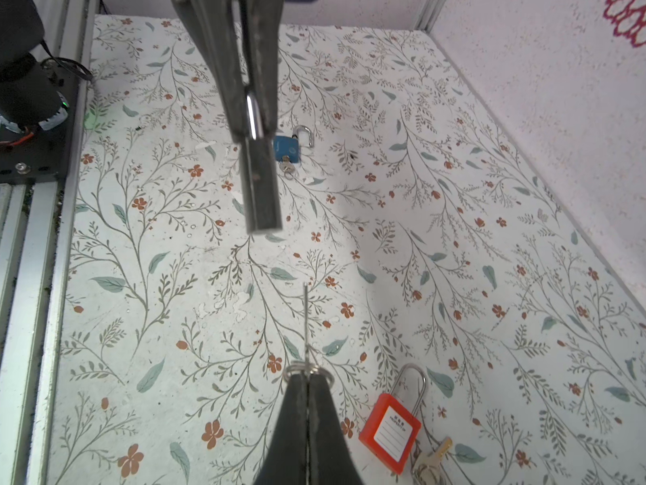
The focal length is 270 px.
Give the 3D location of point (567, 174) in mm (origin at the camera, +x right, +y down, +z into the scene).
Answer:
(441, -115, 510)

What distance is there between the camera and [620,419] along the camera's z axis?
1.094 feet

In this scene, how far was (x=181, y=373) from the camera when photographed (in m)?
0.250

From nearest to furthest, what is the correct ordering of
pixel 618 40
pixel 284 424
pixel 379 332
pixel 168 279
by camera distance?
pixel 284 424 < pixel 168 279 < pixel 379 332 < pixel 618 40

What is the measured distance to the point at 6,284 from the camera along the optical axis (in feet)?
0.806

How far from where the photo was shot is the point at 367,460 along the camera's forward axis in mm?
257

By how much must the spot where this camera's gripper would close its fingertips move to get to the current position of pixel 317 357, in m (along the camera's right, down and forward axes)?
(0.000, 0.063, 0.189)

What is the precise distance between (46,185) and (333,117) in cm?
39.8

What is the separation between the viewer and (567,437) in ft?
1.018

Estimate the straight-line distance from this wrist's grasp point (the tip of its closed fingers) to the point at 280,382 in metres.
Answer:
0.192

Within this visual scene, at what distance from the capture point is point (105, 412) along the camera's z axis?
0.225m

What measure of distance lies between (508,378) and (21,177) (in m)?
0.589

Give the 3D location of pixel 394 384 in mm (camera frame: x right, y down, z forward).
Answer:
(71, 135, 283)

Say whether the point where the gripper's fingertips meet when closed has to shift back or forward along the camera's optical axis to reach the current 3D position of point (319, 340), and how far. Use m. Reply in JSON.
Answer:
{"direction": "forward", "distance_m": 0.196}

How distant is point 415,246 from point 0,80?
499 mm

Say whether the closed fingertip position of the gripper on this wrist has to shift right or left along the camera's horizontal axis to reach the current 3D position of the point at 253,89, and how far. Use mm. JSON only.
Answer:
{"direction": "left", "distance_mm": 17}

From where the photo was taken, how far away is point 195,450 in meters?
0.229

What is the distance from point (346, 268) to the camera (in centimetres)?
33.7

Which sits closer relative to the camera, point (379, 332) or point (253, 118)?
point (253, 118)

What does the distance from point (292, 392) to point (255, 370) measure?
0.206 metres

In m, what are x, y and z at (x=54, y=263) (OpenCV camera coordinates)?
(-0.282, 0.021, 0.269)

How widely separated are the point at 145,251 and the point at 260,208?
27.2 cm

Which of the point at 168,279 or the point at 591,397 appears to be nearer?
the point at 168,279

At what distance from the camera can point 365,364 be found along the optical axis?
0.293m

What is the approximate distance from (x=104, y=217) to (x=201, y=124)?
7.03 inches

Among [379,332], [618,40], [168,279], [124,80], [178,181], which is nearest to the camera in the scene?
[168,279]

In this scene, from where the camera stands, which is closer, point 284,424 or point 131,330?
point 284,424
